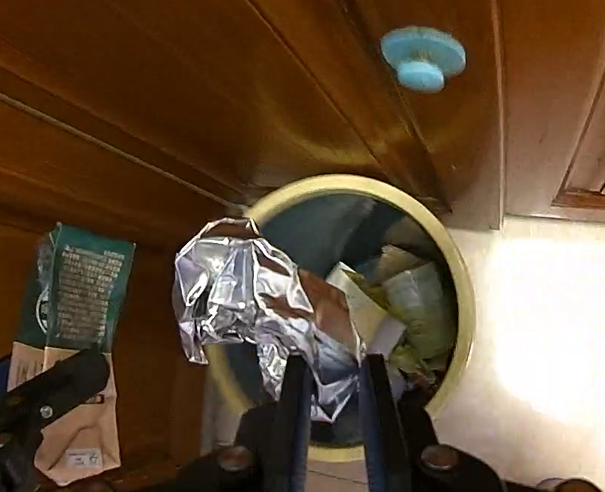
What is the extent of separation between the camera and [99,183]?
43.0cm

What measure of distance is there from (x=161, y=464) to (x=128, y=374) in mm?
142

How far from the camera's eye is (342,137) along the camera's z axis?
32.7cm

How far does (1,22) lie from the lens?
0.200 meters

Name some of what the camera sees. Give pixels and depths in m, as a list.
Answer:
- crumpled foil ball (257, 303): 0.129 m
- blue knob (422, 59): 0.175 m

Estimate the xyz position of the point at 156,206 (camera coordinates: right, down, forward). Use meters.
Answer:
(-0.169, -0.045, 0.513)

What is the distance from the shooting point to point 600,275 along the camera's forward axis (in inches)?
18.48

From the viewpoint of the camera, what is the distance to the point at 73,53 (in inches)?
9.46

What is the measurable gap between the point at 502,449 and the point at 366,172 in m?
0.384

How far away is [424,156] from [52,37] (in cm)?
26.4

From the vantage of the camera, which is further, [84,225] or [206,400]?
[206,400]

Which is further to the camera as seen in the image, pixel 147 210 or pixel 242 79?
pixel 147 210

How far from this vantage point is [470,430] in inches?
20.18

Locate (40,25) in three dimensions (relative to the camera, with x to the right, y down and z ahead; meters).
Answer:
(-0.149, -0.122, 0.205)

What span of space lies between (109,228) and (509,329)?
47.2 cm

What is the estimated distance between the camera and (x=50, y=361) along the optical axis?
186mm

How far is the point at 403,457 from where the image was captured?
7.6cm

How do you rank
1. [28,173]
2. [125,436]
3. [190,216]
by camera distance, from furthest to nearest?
[190,216]
[125,436]
[28,173]
